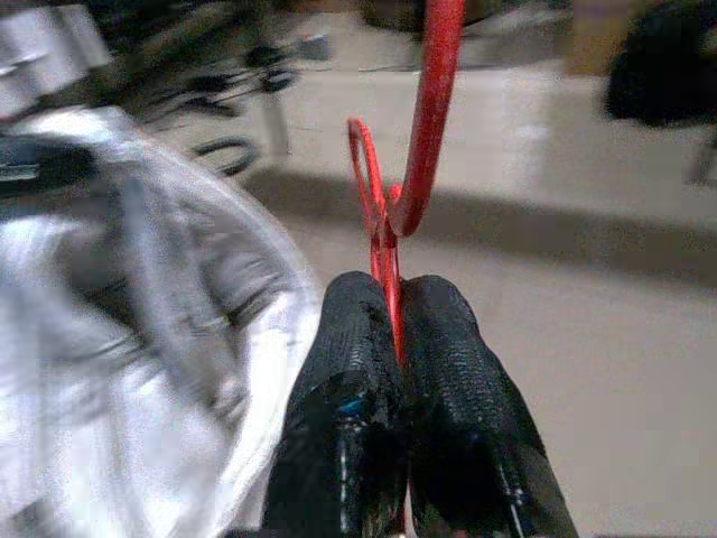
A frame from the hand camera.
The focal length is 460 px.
Query: Kindly provide the distance between the spot at (x=59, y=179) and the spot at (x=422, y=452). I need it in centimetres.
Result: About 25.4 centimetres
Query: Where along the depth axis is the spot at (x=406, y=388), counting from the camera? I need it in centimetres.
Result: About 6.7 centimetres
Query: Of the spot at (x=55, y=288) and the spot at (x=455, y=391), which one is farther from the camera?
Result: The spot at (x=55, y=288)
Query: hey which is further back, the spot at (x=59, y=179) or the spot at (x=399, y=376)
Result: The spot at (x=59, y=179)
Query: What's the spatial distance between the spot at (x=17, y=177) and the spot at (x=399, y=376)? I need it in centimetres.
Result: About 24.0 centimetres
Query: the camera and the spot at (x=17, y=177) less than 44 centimetres apart? Return a boolean.
Result: True
Query: What's the camera depth reading for the spot at (x=422, y=452)? I need it in centimetres.
Result: About 6.2 centimetres
